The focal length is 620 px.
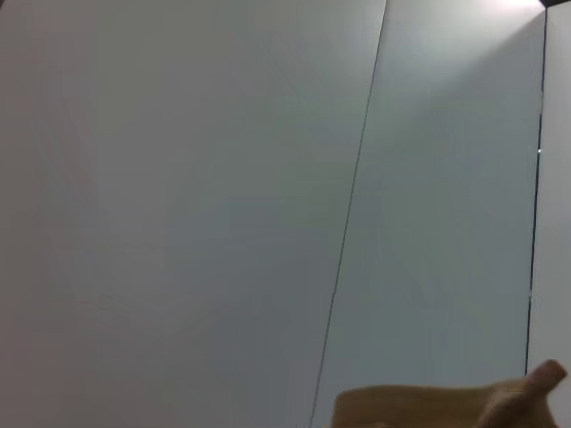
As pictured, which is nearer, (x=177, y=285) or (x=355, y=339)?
(x=177, y=285)

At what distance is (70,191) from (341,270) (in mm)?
317

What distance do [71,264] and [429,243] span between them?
479 mm

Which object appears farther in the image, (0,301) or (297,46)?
(297,46)

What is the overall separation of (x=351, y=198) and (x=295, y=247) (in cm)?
11.1

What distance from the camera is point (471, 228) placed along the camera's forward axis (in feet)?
2.901

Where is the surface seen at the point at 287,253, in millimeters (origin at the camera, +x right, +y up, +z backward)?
(2, -40, -645)

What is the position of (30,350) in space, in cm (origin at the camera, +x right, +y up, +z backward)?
(-18.6, -10.0, -46.3)

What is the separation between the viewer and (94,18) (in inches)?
20.76

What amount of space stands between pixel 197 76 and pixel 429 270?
0.398 m

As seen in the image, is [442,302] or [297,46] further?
[442,302]

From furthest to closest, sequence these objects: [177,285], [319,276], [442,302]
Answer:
[442,302] → [319,276] → [177,285]

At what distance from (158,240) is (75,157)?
99 millimetres

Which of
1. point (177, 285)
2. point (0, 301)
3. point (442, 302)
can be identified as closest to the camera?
point (0, 301)

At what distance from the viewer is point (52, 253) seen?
0.482 metres

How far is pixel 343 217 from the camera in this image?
2.333 feet

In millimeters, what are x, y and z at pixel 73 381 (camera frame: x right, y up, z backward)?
(-161, -128, -481)

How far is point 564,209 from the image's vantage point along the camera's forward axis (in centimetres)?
96.8

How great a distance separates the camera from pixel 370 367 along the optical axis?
0.706 m

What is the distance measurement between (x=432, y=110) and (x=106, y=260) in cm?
52.6

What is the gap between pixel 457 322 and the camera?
0.827 m

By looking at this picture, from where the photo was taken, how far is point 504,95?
3.274 feet

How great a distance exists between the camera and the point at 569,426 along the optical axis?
82.9 centimetres
